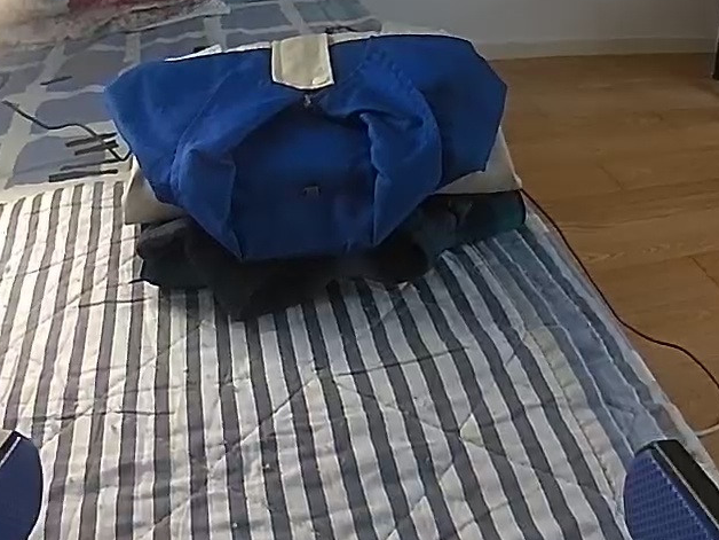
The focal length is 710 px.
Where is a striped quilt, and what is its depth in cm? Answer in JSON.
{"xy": [311, 526], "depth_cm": 33.9}
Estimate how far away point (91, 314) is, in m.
0.50
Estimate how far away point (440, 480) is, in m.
0.36
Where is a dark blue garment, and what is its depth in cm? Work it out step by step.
Position in the image: (279, 170)
Opposite edges: (140, 167), (497, 131)
Size in the image = √((497 − 140)² + (167 − 131)²) = 359 px
Physical size ≈ 27.5 cm
Depth = focal length × physical size ÷ size in the image = 710 × 27.5 ÷ 359 = 54.4 cm
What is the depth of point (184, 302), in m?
0.52
